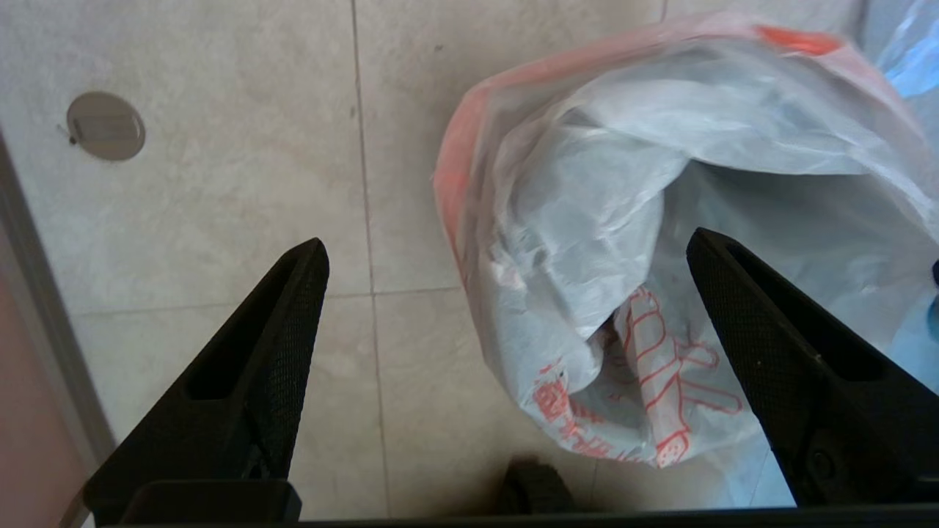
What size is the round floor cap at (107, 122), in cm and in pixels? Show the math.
True size: about 6.1 cm
Opposite edges: (91, 155), (120, 97)
Size in pixels = sqrt((120 - 91)^2 + (155 - 97)^2) = 65 px
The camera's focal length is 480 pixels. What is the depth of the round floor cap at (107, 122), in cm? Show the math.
Distance = focal length * true size / size in pixels = 480 * 6.1 / 65 = 45.0 cm
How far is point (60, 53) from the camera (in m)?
0.406
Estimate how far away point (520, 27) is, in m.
0.457
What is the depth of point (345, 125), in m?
0.466
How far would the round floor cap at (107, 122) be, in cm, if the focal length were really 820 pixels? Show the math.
Distance = focal length * true size / size in pixels = 820 * 6.1 / 65 = 77.0 cm
